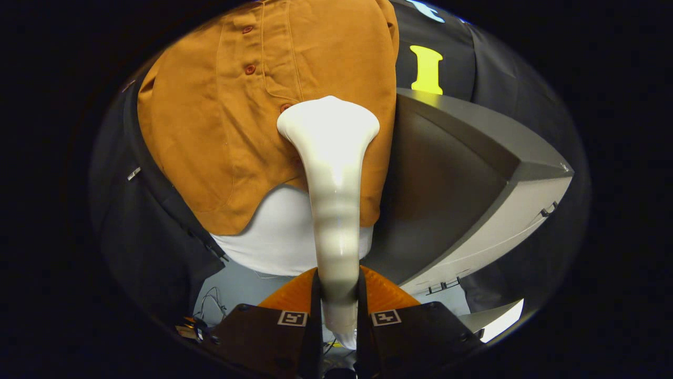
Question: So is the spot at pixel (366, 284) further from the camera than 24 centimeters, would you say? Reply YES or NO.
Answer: NO.

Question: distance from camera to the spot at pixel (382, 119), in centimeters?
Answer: 17.8 centimeters.

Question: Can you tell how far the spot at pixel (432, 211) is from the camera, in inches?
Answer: 5.4 inches.

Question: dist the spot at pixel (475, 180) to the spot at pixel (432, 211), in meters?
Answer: 0.062 meters.

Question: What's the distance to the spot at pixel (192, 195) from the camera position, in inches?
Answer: 7.9 inches.

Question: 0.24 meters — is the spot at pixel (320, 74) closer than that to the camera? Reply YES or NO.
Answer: YES.

